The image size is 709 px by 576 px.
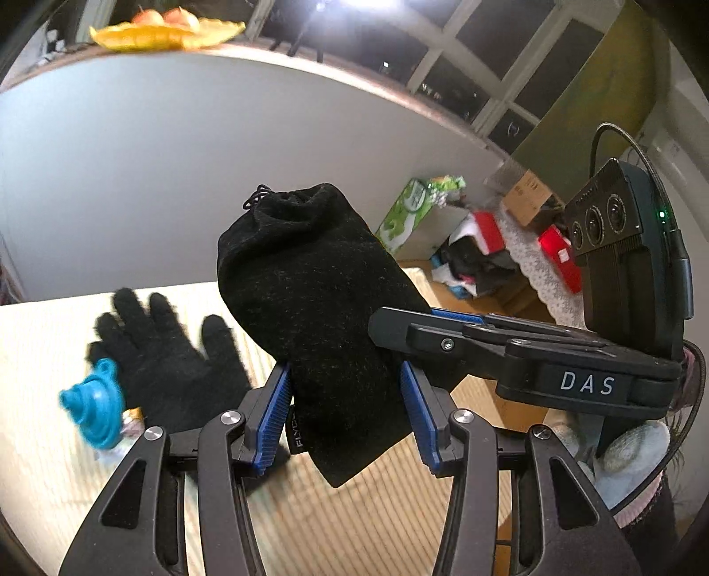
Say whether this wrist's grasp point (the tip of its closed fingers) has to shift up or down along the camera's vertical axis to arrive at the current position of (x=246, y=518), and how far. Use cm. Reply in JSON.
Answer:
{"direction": "down", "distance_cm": 1.6}

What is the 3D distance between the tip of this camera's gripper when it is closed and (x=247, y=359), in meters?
0.147

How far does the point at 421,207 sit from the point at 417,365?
690 millimetres

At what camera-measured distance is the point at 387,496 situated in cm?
20.9

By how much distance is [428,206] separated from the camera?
0.697 meters

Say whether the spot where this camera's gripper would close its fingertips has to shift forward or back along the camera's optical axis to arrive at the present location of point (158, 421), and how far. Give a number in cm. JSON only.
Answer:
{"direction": "forward", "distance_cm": 2.3}

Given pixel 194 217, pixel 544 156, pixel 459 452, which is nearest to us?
pixel 459 452

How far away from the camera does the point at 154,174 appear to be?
385 mm

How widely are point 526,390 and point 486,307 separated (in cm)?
101.8

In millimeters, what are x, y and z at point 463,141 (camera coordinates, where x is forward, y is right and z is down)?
(652, 330, -446)

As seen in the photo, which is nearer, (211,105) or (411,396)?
(411,396)

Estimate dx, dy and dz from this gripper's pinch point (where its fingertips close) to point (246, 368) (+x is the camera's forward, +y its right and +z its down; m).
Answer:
(0.096, -0.093, 0.031)

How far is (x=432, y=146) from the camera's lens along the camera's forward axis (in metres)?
0.638

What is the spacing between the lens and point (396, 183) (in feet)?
2.349

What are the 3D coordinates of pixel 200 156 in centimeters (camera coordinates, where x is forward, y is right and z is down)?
(41.2, -28.2, -26.1)

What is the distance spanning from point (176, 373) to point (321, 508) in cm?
16.9

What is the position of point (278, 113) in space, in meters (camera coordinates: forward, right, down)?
(0.415, -0.133, -0.338)

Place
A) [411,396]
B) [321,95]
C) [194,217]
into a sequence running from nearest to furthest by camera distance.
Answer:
[411,396] → [321,95] → [194,217]

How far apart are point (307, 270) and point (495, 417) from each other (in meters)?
0.356

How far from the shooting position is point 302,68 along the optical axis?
1.166ft

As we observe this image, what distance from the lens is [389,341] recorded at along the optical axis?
0.116 meters

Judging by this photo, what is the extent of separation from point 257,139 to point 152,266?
41.2cm

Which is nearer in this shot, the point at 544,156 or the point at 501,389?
the point at 501,389

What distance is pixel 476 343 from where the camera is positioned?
0.287 feet

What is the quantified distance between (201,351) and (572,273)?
1.027m

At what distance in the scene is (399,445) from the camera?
0.816ft
